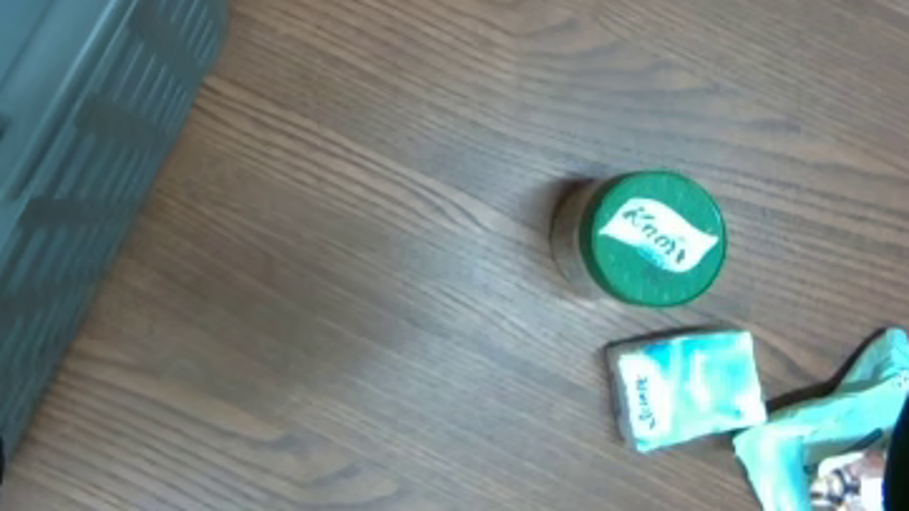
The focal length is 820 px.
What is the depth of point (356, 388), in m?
0.457
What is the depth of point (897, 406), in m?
0.439
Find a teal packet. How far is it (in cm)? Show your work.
Pixel: (686, 386)
Edge pixels: (616, 400), (757, 374)
Span in pixels = sqrt((757 - 616)^2 + (400 - 374)^2) = 143 px
Physical span ≈ 7.7 cm
Distance = focal length * physical span / span in pixels = 820 * 7.7 / 143 = 44.2 cm
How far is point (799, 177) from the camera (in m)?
0.479
